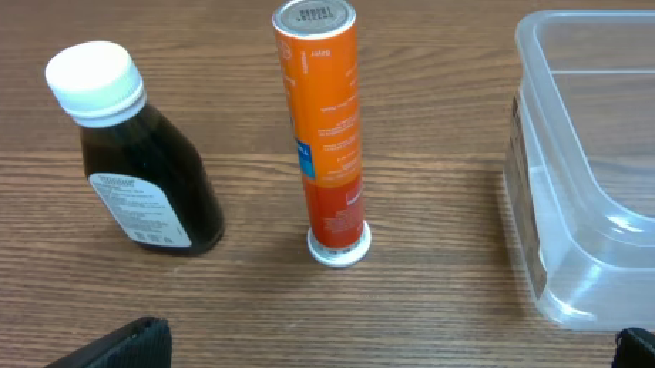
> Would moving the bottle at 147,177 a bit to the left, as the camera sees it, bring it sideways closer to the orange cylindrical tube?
No.
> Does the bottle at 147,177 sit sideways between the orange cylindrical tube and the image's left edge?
Yes.
